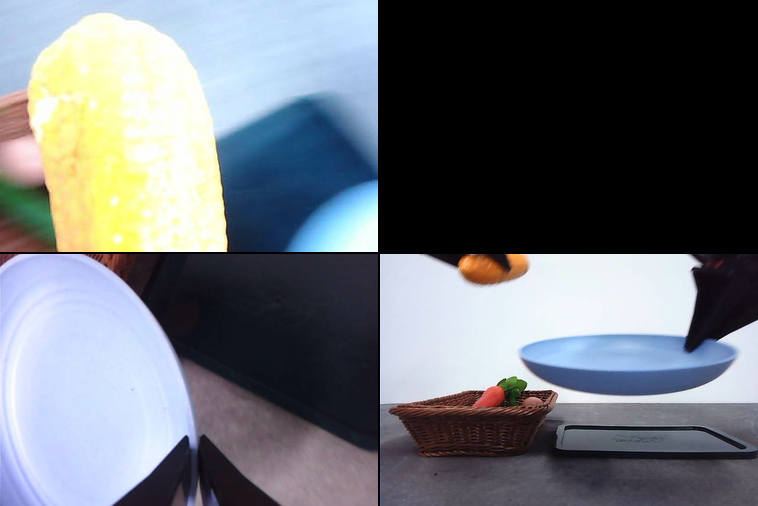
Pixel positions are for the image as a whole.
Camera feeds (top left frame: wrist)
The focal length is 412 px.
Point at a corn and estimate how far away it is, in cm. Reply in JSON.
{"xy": [130, 203], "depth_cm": 8.4}
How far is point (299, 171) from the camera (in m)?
0.439
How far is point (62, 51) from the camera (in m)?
0.091
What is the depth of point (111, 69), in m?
0.086
